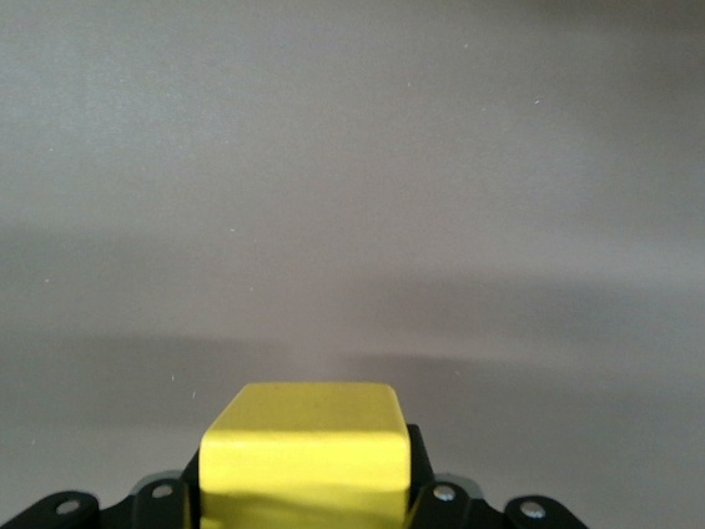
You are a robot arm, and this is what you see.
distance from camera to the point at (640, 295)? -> Approx. 26.0 cm
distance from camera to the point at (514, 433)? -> Approx. 27.1 cm
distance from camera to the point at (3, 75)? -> Approx. 23.6 cm
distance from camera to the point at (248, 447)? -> Approx. 11.0 cm
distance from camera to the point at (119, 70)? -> Approx. 23.7 cm
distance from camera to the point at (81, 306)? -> Approx. 25.4 cm
